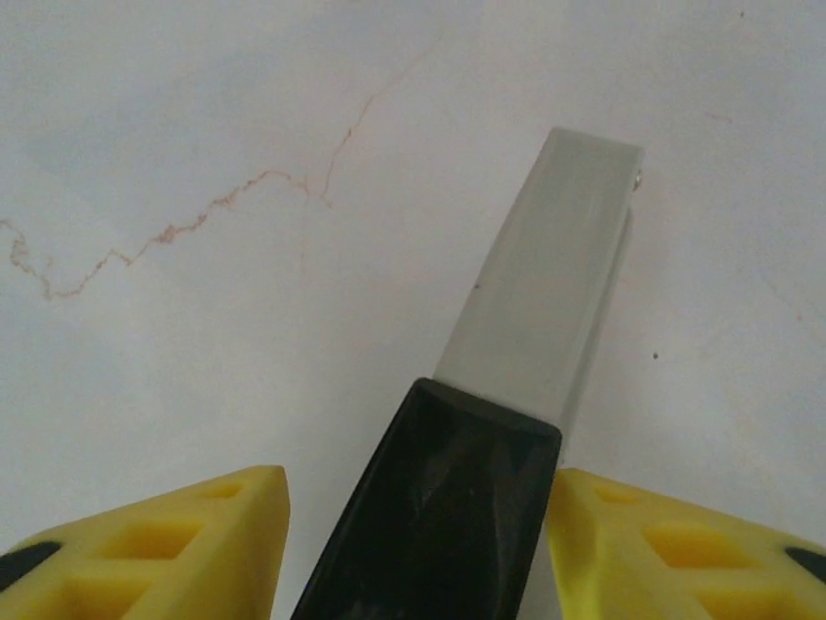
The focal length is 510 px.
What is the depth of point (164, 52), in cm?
22.0
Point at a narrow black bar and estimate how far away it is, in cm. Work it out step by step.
Pixel: (434, 536)
Endpoints: (352, 496), (530, 562)
Size in pixels = √((530 - 352)² + (562 - 496)²) = 190 px
True size ≈ 2.7 cm
Depth = focal length · true size / size in pixels = 510 · 2.7 / 190 = 7.2 cm
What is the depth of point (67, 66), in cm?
22.7
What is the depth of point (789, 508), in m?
0.113
